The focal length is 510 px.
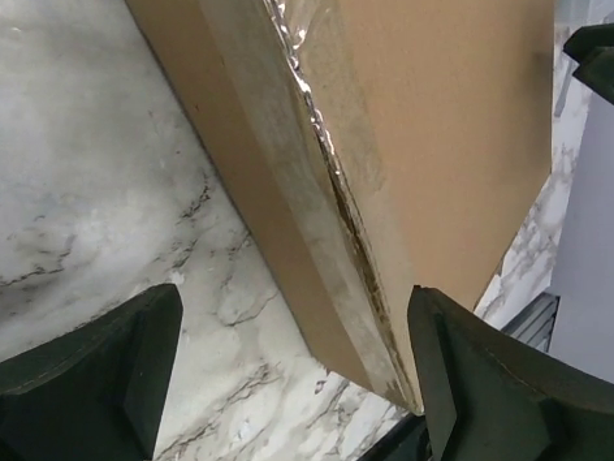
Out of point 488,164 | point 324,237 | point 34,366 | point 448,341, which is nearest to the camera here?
point 34,366

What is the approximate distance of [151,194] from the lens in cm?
17.3

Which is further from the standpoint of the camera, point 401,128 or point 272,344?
point 272,344

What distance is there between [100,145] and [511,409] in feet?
0.437

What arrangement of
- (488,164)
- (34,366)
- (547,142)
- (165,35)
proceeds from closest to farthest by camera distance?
(34,366) → (165,35) → (488,164) → (547,142)

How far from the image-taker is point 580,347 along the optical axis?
2.393 ft

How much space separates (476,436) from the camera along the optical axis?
92mm

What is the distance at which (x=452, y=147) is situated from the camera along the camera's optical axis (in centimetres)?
19.6

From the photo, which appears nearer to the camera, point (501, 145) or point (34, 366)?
point (34, 366)

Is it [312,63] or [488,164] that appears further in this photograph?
[488,164]

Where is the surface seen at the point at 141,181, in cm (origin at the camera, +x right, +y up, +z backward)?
(-5.4, 1.6, -16.9)

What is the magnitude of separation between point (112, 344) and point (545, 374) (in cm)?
8.0

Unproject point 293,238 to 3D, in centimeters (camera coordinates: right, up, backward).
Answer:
(-0.5, -0.3, -18.6)

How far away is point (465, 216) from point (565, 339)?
62.9 centimetres

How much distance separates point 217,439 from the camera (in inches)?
9.09

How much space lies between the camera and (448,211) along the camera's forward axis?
20.7 centimetres

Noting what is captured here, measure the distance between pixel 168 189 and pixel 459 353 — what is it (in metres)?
0.116

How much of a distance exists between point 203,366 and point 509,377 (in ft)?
0.512

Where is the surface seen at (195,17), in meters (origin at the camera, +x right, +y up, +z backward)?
(-0.028, 0.054, -0.130)

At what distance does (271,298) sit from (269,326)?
0.046 ft

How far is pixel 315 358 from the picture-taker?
27.4 centimetres

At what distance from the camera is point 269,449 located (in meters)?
0.266

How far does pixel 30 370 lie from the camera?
0.084 meters
